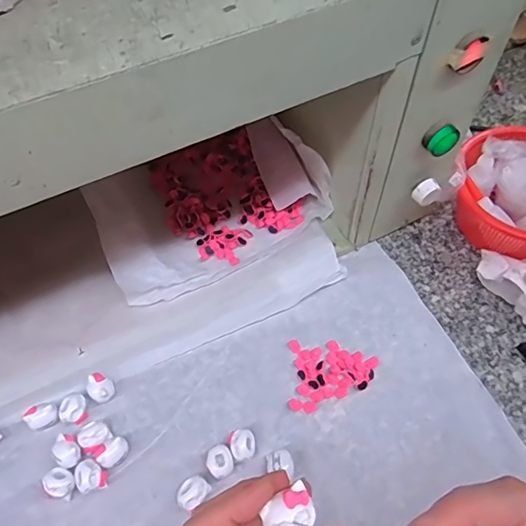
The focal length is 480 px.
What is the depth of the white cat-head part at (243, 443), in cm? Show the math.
Opposite edges: (241, 428), (241, 461)
True size: about 2.8 cm
Size in pixels = 461 - 428 = 33 px
Distance = focal length * true size / size in pixels = 480 * 2.8 / 33 = 40.7 cm
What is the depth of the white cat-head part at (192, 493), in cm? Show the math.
Opposite edges: (205, 479), (179, 506)
True size: about 3.0 cm
Size in pixels = sqrt((205 - 179)^2 + (506 - 479)^2) = 37 px
Distance = focal length * true size / size in pixels = 480 * 3.0 / 37 = 38.9 cm
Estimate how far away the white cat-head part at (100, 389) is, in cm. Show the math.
Opposite edges: (100, 372), (100, 403)
True size: about 2.8 cm
Size in pixels = 403 - 372 = 31 px
Distance = focal length * true size / size in pixels = 480 * 2.8 / 31 = 43.4 cm
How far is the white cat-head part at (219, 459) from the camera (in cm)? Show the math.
Opposite edges: (219, 444), (219, 479)
True size: about 2.9 cm
Size in pixels = 479 - 444 = 35 px
Distance = focal length * true size / size in pixels = 480 * 2.9 / 35 = 39.8 cm
